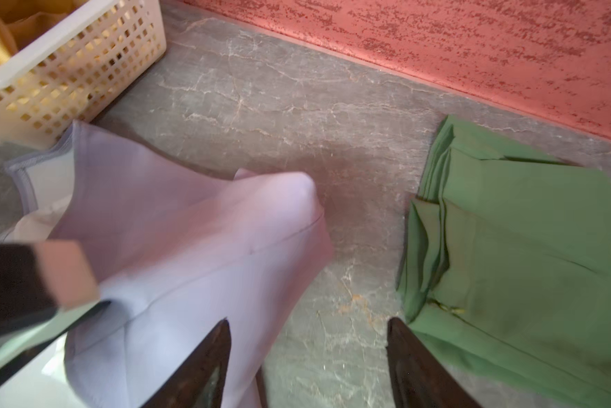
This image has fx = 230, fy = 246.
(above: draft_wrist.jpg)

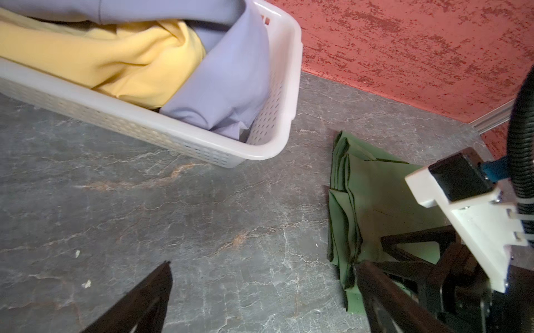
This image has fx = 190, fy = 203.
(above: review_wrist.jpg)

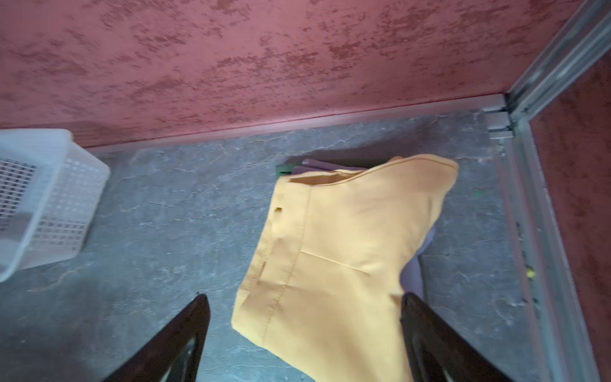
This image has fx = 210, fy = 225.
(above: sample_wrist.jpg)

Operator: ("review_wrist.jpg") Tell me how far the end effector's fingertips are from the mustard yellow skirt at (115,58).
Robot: 0.191m
